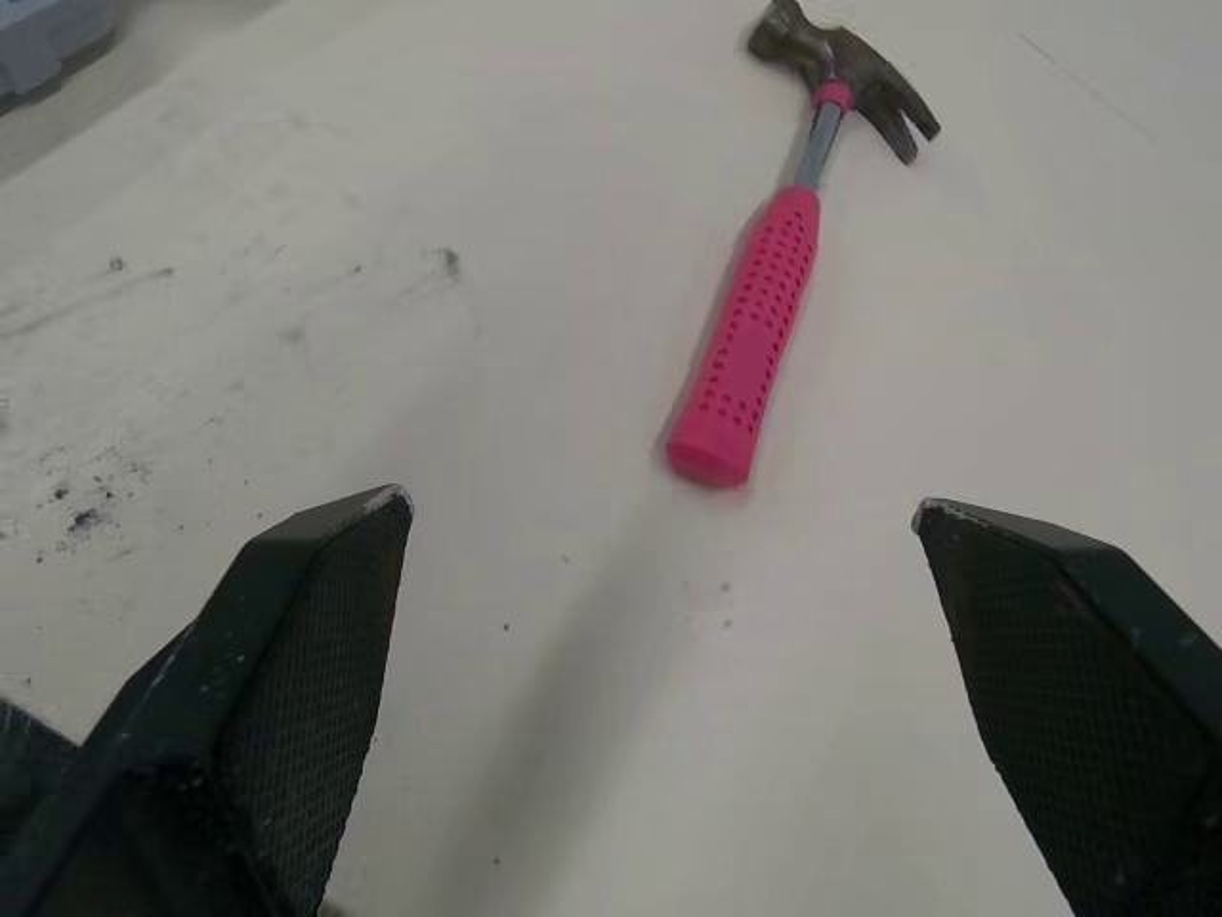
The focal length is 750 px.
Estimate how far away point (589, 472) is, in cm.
18.8
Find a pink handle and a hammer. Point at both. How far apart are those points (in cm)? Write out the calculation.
Pink handle: pixel (711, 447), depth ≈ 18.5 cm
Hammer: pixel (846, 75), depth ≈ 24.8 cm
Difference across the image ≈ 13.8 cm
Depth difference = 24.8 - 18.5 = 6.3 cm
Total distance = sqrt(difference across the image^2 + depth difference^2) = sqrt(13.8^2 + 6.3^2) = 15.2 cm
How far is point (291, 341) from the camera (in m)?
0.18
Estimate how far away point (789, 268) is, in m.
0.21
